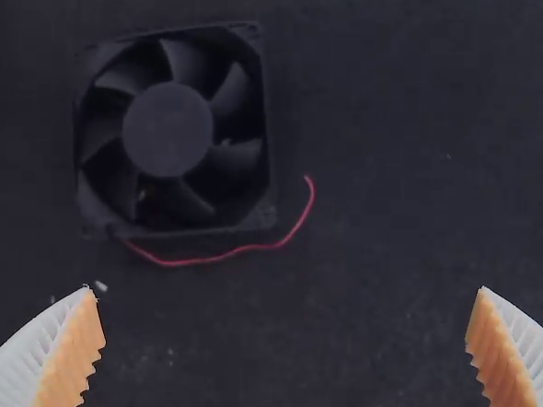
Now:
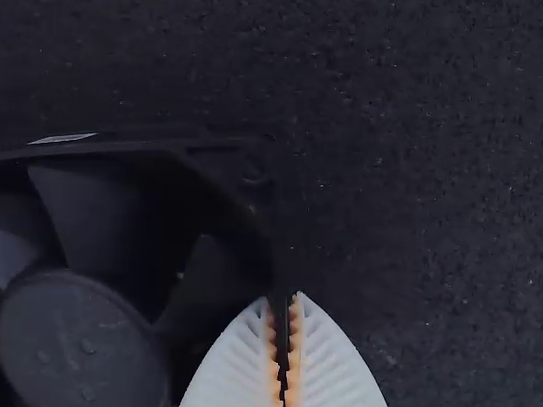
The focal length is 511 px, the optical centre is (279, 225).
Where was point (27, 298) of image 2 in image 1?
[160, 102]
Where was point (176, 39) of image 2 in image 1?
[236, 9]
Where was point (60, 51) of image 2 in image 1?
[177, 10]
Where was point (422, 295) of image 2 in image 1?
[350, 125]
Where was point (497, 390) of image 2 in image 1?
[402, 189]
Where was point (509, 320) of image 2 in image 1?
[401, 144]
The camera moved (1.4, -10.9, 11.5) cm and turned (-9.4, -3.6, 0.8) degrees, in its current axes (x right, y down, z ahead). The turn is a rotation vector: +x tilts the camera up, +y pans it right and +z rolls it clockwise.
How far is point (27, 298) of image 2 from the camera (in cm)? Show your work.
Match in image 1: (160, 102)
Lens distortion: too large to triangulate
Depth ≈ 10.0 cm
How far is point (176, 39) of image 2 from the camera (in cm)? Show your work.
Match in image 1: (236, 9)
Lens distortion: too large to triangulate
Depth ≈ 11.0 cm
